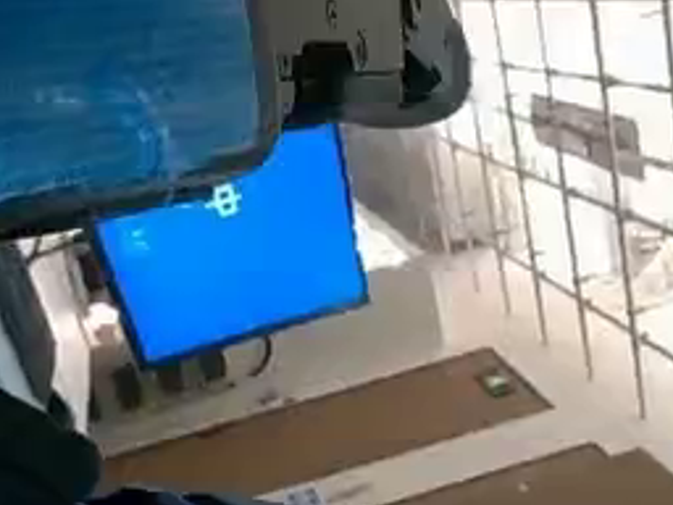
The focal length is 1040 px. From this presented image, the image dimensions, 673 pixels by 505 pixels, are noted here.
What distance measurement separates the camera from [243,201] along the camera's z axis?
1.391 m

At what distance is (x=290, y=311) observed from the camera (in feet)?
4.850

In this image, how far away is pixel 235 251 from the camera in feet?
4.650

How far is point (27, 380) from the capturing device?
1.223 metres

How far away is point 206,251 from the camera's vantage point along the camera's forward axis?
4.612 feet
